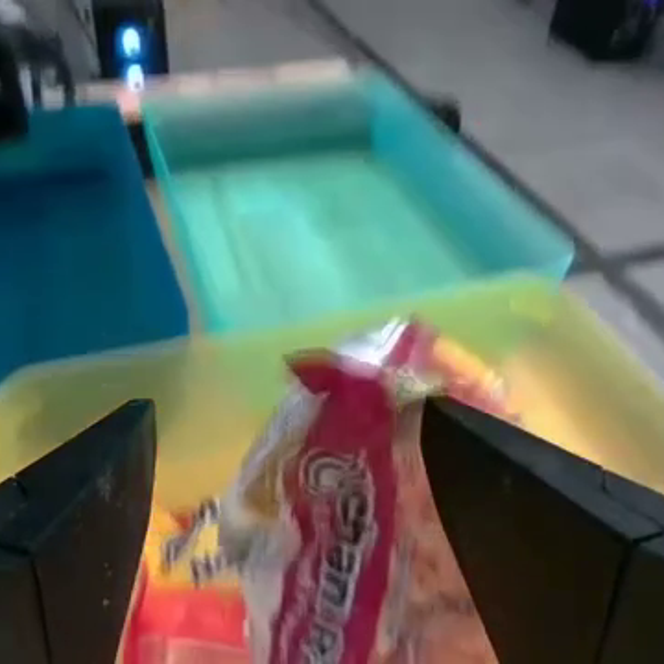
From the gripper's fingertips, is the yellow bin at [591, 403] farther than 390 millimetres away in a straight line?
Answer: no
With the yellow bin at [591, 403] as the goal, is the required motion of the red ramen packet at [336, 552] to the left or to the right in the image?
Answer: right
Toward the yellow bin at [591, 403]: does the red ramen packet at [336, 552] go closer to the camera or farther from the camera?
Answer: farther
